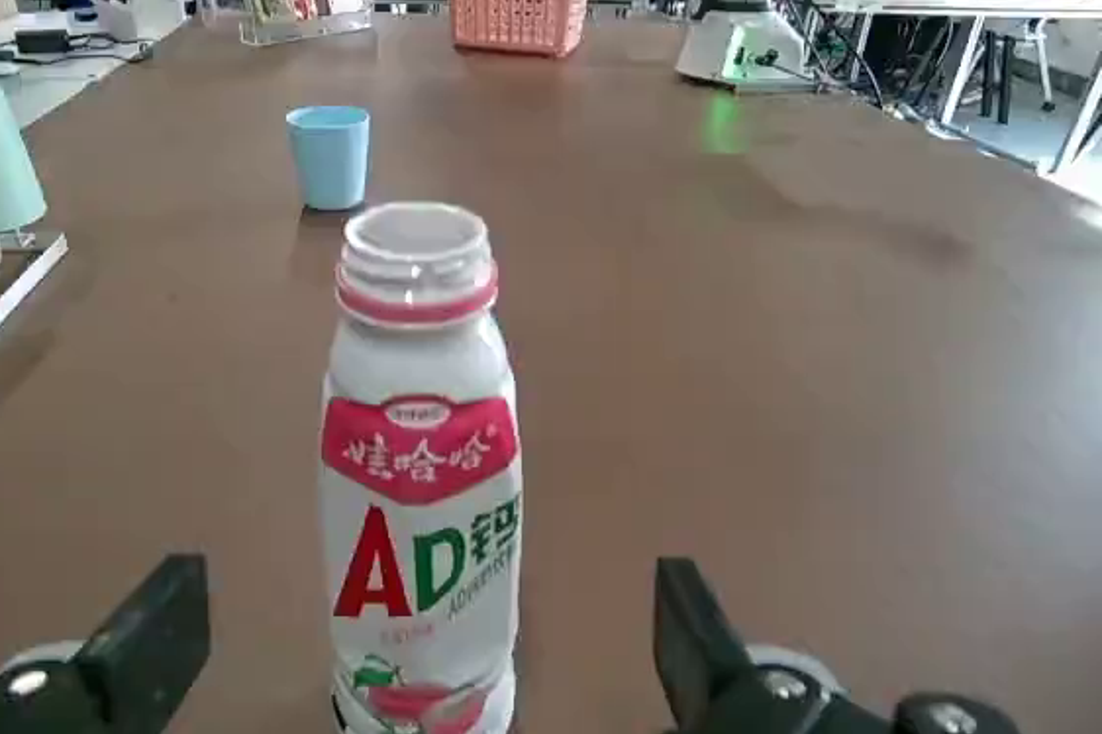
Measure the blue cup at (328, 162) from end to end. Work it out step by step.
Physical size ~ 10.2 cm
Opposite edges: (328, 106), (328, 209)
Size in pixels = 209 - 106 = 103 px
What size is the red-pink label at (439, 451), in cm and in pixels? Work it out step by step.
Physical size ~ 5.2 cm
Opposite edges: (322, 451), (516, 451)
Size in pixels = 516 - 322 = 194 px
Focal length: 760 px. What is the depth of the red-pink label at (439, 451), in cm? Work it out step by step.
Depth = focal length * physical size / size in pixels = 760 * 5.2 / 194 = 20.4 cm
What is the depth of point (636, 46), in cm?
151.9
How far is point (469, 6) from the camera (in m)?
1.41
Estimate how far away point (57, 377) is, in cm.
47.1
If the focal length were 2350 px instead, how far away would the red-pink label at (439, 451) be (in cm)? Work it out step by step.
Depth = focal length * physical size / size in pixels = 2350 * 5.2 / 194 = 63.0 cm
